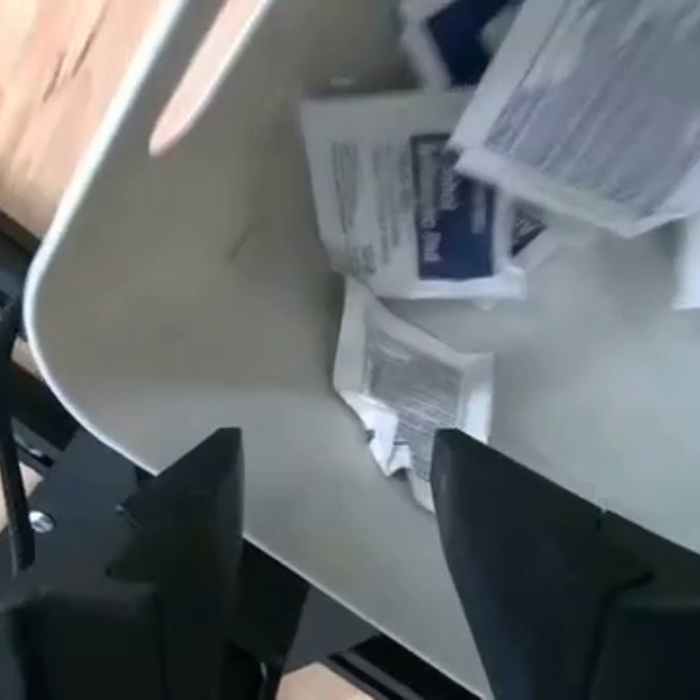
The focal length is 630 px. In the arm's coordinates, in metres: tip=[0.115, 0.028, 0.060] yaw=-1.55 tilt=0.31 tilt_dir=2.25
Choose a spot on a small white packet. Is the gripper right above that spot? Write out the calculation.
Small white packet: at (415, 224)
Spot straight below the gripper: (386, 314)
Offset right in the image ≈ 0.004 m
Offset up in the image ≈ 0.021 m
Image right, in the arm's axes = (cos(yaw), sin(yaw)) = (cos(-1.55), sin(-1.55)) = (0.021, -1.000)
Image up, in the arm's axes = (-sin(yaw), cos(yaw)) = (1.000, 0.021)
Move = offset right · image right + offset up · image up = 0.004 · (0.021, -1.000) + 0.021 · (1.000, 0.021) = (0.021, -0.004) m
Goal = tip + move = (0.115, 0.028) + (0.021, -0.004) = (0.136, 0.024) m
Distance to move = √(0.021² + (-0.004)²) = 0.021 m
Lined up (within 0.02 m)? 0.021 ≥ 0.02, so no
